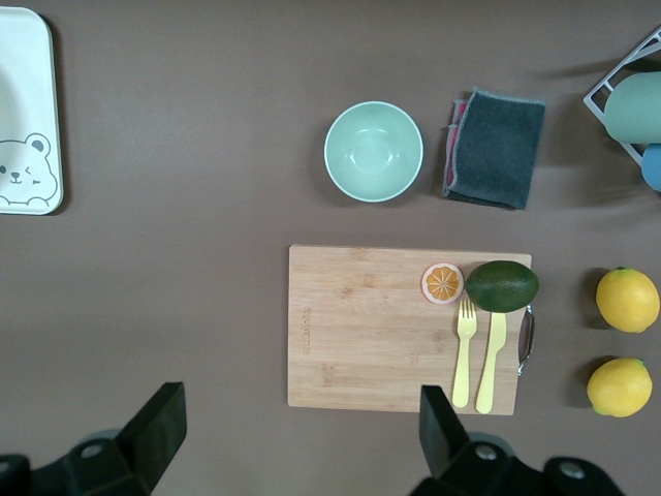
sideways alignment to the cutting board at [362, 320] (mm; positive means right) ... 55
forward distance from fingertips along the gripper's pointing direction to the cutting board at [362, 320] (mm) ... 386
